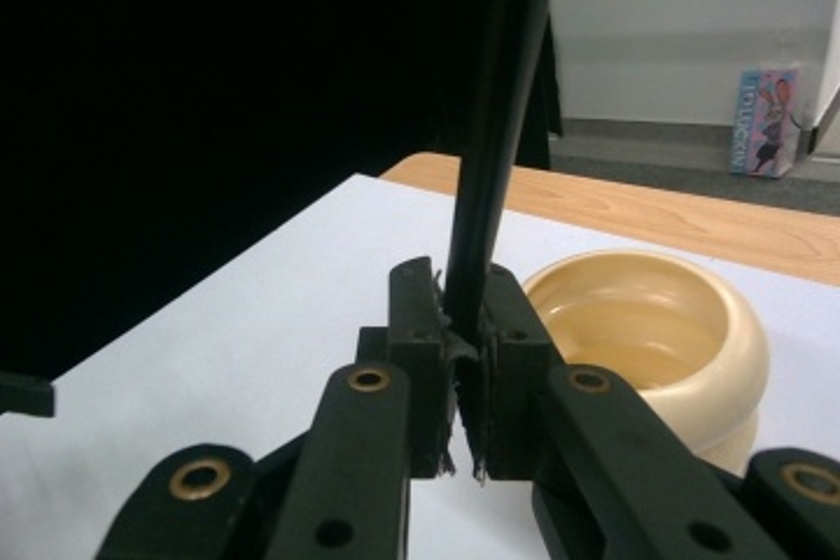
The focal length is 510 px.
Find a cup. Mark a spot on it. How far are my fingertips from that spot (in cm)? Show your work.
Where the fingertips would meet: pixel (440, 309), depth ≈ 11.2 cm
Cup: pixel (647, 318), depth ≈ 23.8 cm
Forward = object depth - fingertip depth = 23.8 - 11.2 = 12.6 cm
Right of the fingertips ≈ 10.7 cm
Down from the fingertips ≈ 1.2 cm
Straight-line distance = √(forward² + right² + down²) = √(12.6² + 10.7² + 1.2²) = 16.6 cm
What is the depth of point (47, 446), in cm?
38.6
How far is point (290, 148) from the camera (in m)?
0.995
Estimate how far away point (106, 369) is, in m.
0.441
